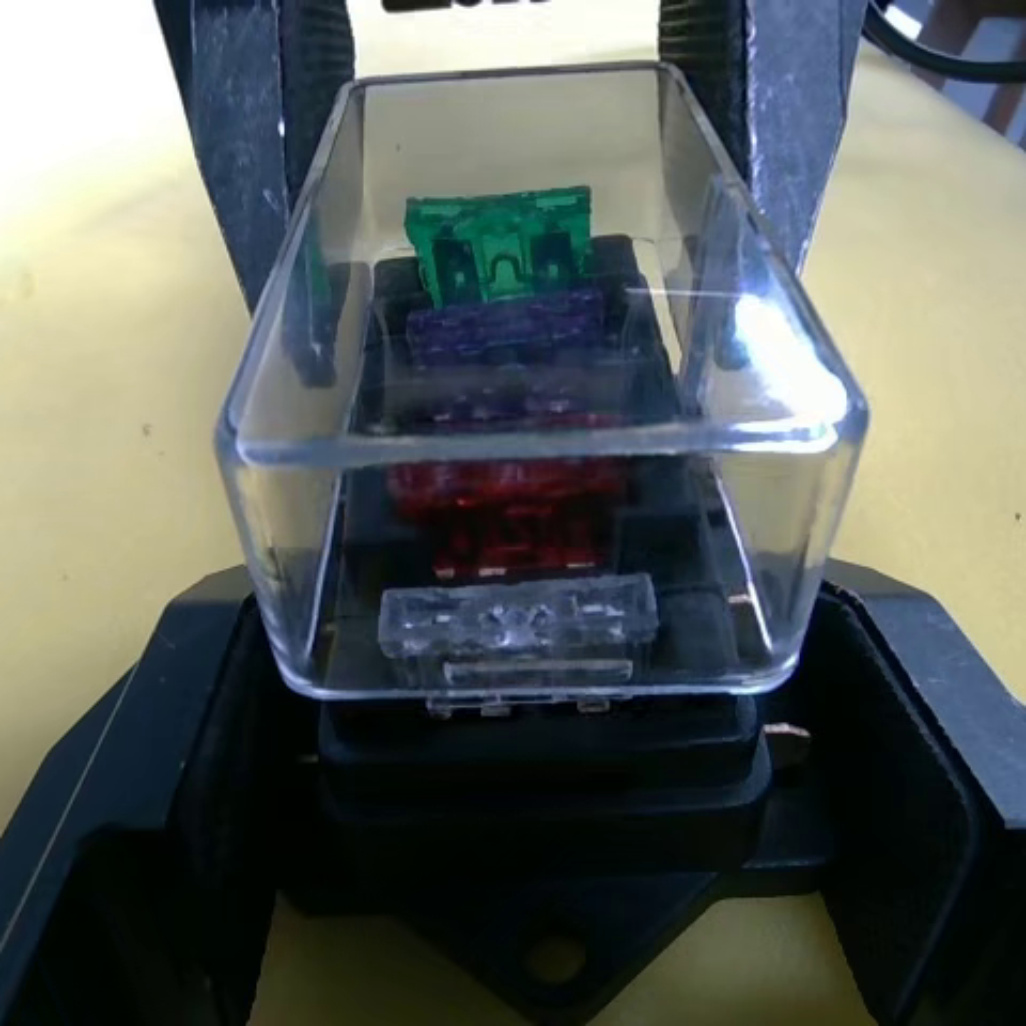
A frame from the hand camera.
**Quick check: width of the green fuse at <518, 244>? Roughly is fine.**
0.01 meters

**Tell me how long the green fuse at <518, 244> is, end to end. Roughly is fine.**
0.02 meters

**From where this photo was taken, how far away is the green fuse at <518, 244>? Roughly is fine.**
0.09 meters

